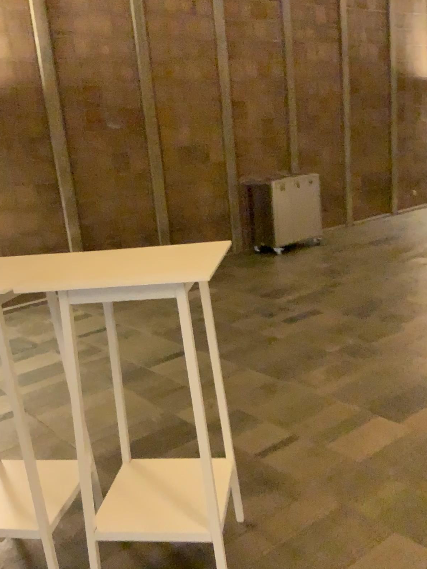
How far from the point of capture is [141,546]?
232cm

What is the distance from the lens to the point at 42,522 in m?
2.00

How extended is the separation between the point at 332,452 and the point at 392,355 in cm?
138

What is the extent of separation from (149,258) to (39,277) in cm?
37

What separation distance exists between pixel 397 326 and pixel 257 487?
2.38m

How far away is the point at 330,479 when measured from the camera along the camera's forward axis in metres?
2.63

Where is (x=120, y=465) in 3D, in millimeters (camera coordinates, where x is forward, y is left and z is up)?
(2655, 435, -846)

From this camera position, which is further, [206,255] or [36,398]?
[36,398]

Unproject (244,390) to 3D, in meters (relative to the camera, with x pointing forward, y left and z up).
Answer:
(3.68, -0.20, -0.68)

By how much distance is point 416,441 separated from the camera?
2.88 meters

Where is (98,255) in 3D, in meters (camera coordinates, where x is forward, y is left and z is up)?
(2.10, 0.42, 0.10)

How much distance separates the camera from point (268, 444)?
2.98 metres

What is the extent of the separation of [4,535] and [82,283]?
3.61 ft

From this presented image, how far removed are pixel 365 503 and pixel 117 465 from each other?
1.17 metres

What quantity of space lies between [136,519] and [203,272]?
0.90 m

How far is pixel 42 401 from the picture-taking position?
3.67m

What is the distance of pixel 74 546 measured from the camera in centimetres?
224

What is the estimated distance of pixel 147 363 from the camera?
430cm

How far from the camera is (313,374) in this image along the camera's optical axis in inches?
151
